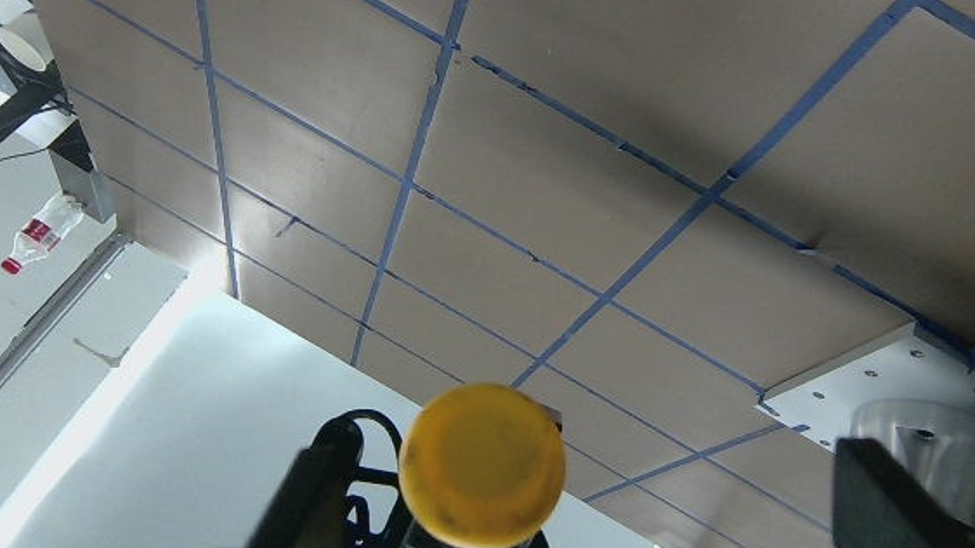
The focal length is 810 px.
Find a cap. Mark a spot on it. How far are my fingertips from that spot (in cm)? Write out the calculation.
Where the fingertips would meet: pixel (583, 460), depth ≈ 16.0 cm
Cap: pixel (483, 460), depth ≈ 17.6 cm
Ahead = object depth - fingertip depth = 17.6 - 16.0 = 1.6 cm
Right of the fingertips ≈ -2.1 cm
Down from the fingertips ≈ 0.6 cm
Distance = √(ahead² + right² + down²) = √(1.6² + (-2.1)² + 0.6²) = 2.7 cm
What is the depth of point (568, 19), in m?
0.56
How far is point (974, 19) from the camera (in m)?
0.43
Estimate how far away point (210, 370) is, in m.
2.43
